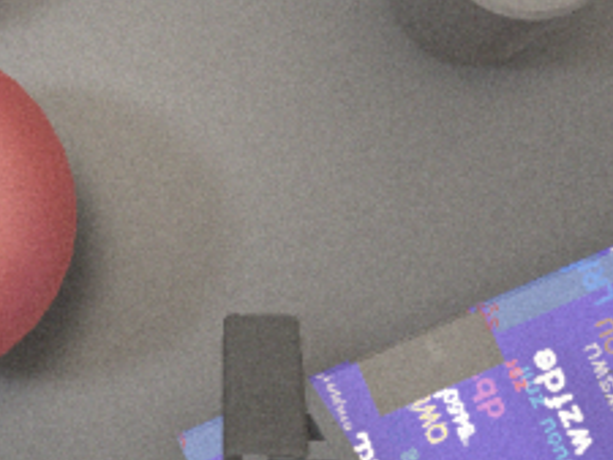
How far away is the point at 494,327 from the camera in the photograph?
0.226 m

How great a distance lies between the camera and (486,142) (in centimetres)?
23.9

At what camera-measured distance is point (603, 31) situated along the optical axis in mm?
246

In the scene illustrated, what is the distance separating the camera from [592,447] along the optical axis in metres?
0.227

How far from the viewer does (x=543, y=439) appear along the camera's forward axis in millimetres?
226
